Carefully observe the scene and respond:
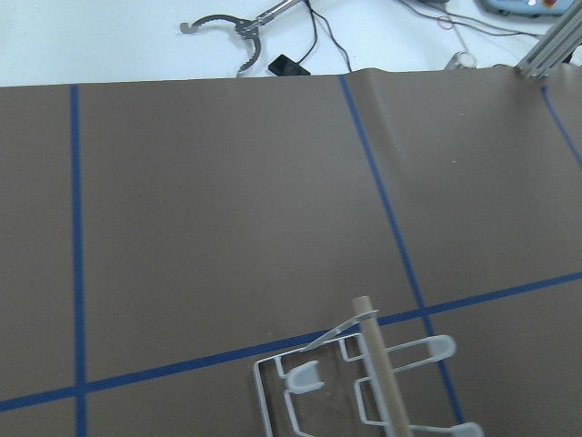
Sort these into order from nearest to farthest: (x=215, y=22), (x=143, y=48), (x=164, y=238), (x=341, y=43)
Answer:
(x=164, y=238)
(x=143, y=48)
(x=215, y=22)
(x=341, y=43)

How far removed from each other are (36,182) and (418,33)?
0.834 m

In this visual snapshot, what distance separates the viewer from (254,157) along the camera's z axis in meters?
0.588

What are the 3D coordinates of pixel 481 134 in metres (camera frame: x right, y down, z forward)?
(0.323, -0.146, 0.715)

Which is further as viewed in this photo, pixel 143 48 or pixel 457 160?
pixel 143 48

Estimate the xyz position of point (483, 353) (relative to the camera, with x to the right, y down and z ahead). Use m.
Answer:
(0.247, 0.171, 0.542)

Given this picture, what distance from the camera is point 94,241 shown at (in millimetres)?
488

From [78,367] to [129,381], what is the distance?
5.3 centimetres

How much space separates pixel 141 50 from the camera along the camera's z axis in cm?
73.6

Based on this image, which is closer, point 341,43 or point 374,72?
point 374,72

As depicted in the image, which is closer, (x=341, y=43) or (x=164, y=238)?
(x=164, y=238)

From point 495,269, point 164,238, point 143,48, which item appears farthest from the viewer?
point 143,48

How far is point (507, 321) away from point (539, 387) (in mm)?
87

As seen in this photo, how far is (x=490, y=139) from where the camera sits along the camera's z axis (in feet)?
2.348

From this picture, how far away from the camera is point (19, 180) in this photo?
0.498 metres

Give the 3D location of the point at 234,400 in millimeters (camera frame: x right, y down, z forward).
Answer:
(-61, 192, 451)

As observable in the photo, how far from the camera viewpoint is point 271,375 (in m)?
0.468

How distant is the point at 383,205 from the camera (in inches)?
23.85

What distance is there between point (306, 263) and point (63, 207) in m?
0.300

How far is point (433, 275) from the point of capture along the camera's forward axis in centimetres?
57.5

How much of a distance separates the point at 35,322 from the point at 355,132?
0.487 metres

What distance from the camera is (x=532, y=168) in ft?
2.333

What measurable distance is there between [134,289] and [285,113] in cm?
33.2
